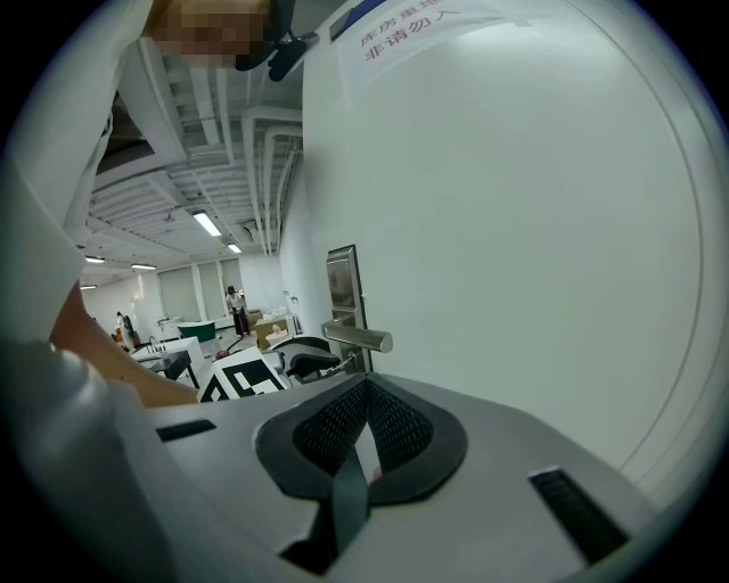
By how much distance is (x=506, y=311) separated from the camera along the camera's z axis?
13.6 cm

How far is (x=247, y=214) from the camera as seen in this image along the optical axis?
9.185ft

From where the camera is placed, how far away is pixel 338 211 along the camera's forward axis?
0.277 m

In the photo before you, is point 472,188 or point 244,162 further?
point 244,162

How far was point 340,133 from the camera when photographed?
0.242m

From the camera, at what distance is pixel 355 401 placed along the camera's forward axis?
8.9cm

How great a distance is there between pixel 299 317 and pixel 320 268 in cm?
311.2

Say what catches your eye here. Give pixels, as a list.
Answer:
- paper notice (422, 27)

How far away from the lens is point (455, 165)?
0.144m

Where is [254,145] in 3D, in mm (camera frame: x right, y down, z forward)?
(-972, -1244, 1077)

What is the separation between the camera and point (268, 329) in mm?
3098

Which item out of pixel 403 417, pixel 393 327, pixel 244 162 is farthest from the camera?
pixel 244 162

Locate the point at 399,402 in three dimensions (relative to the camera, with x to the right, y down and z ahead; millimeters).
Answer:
(16, 56, 73)

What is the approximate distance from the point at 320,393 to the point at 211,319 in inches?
255.03

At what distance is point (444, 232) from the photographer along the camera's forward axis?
0.549 ft

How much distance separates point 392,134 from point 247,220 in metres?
3.995

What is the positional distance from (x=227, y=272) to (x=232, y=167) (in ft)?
12.509

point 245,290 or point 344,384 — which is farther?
point 245,290
